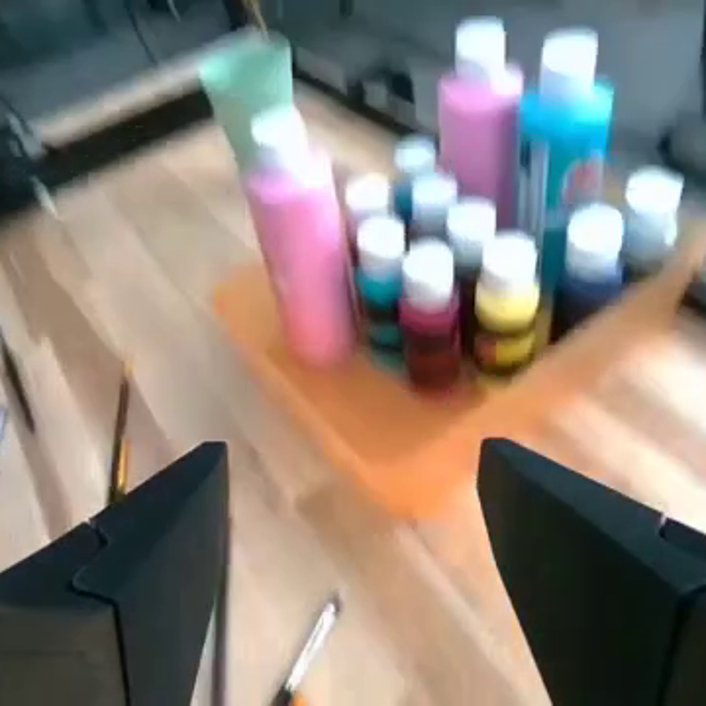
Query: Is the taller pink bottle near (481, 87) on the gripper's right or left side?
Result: right
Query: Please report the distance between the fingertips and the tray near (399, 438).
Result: about 27.9 cm
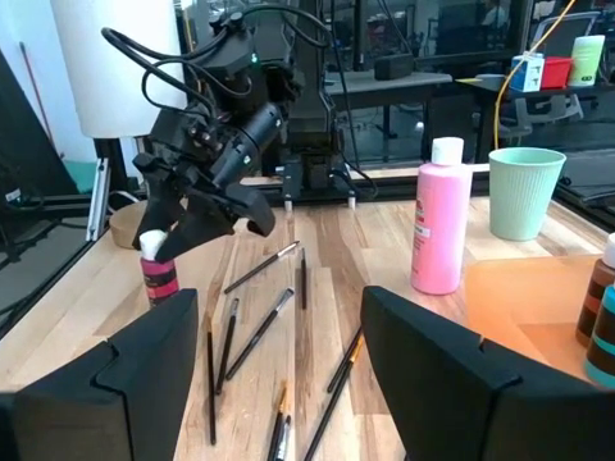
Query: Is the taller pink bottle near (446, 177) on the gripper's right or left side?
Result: right
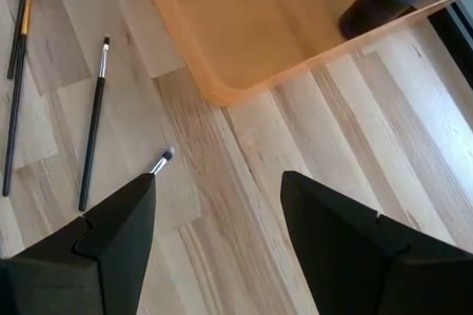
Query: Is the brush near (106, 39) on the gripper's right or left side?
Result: left
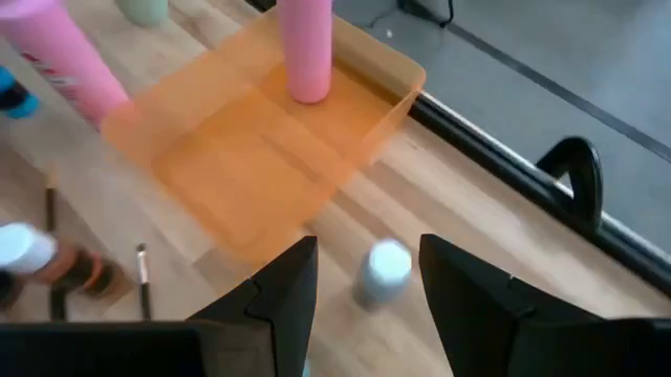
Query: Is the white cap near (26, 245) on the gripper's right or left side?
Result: left
